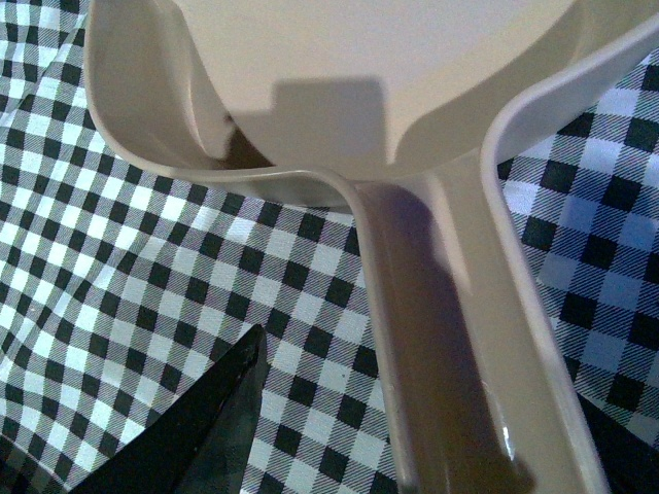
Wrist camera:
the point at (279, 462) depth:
154 mm
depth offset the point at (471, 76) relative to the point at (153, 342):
-24 mm
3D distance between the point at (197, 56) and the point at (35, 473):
215 mm
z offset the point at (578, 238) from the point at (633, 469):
71 mm
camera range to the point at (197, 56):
195 mm
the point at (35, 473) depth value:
196 mm
